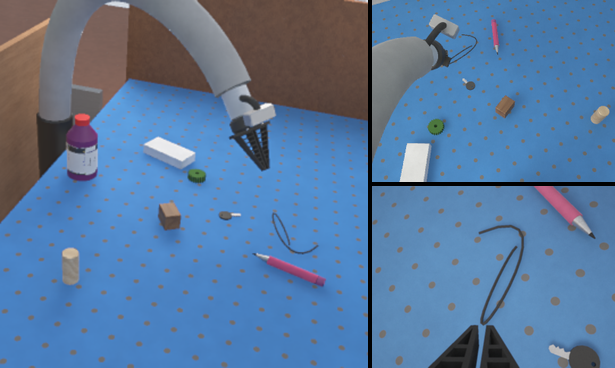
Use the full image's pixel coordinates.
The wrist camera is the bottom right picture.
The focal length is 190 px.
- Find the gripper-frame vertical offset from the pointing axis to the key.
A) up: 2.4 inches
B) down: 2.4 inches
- B) down: 2.4 inches
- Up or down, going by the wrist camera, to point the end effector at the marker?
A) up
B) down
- A) up
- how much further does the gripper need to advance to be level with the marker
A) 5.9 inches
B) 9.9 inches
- A) 5.9 inches
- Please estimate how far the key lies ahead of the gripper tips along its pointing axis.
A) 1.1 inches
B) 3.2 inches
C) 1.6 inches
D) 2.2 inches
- D) 2.2 inches
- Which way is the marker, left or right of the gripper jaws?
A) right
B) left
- A) right
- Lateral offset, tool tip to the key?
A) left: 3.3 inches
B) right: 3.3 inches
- B) right: 3.3 inches
